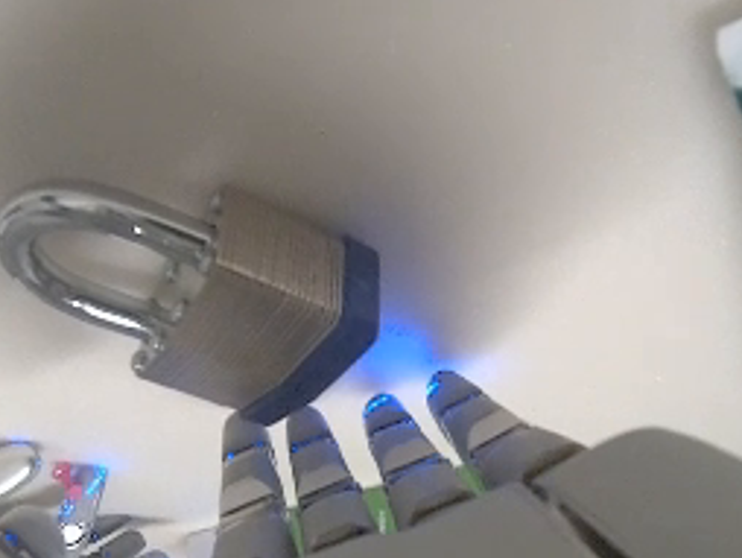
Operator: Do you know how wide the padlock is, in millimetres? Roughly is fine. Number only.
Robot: 40
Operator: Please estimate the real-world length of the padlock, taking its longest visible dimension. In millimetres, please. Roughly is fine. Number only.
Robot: 71
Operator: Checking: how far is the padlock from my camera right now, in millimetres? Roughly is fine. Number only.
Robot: 120
